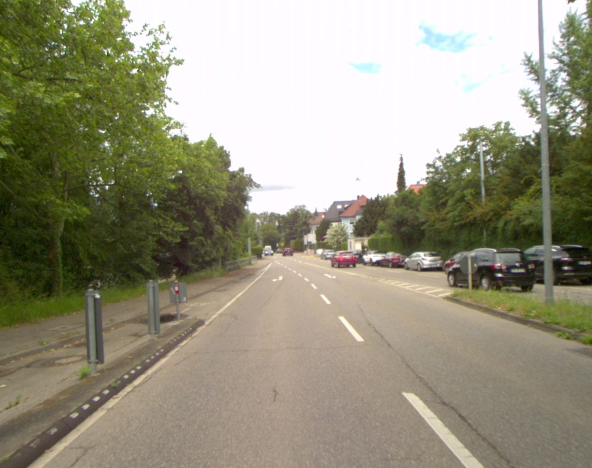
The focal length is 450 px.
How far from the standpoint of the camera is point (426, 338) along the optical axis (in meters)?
8.54

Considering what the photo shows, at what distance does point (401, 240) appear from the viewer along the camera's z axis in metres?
45.7

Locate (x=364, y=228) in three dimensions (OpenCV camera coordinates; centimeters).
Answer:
(1100, -65, 7329)

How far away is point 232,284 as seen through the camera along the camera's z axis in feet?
89.0

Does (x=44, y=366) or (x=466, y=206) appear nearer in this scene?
(x=44, y=366)

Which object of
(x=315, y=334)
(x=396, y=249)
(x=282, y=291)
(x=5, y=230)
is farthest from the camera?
(x=396, y=249)

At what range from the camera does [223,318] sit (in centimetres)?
1259

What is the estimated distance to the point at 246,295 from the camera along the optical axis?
19.0 metres

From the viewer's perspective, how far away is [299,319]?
36.7ft

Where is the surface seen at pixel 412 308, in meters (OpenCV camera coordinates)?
(3.29, 2.13, 12.78)

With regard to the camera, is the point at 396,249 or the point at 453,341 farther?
the point at 396,249

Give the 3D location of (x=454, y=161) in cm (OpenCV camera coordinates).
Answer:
(1221, -549, 3572)

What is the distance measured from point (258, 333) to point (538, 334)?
5546 millimetres

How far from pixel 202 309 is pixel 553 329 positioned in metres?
10.6

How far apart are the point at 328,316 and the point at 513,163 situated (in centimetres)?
1916

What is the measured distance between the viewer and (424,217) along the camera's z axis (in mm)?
36244

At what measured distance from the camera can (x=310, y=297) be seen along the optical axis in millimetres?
16543

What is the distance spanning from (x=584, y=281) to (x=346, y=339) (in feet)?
49.8

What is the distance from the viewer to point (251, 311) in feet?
45.1

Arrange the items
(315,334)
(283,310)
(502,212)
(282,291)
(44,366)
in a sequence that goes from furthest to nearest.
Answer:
(502,212), (282,291), (283,310), (315,334), (44,366)

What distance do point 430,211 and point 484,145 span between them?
6627mm

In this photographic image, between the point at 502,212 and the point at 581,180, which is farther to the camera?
the point at 502,212

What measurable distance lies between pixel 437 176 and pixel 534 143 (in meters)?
10.1
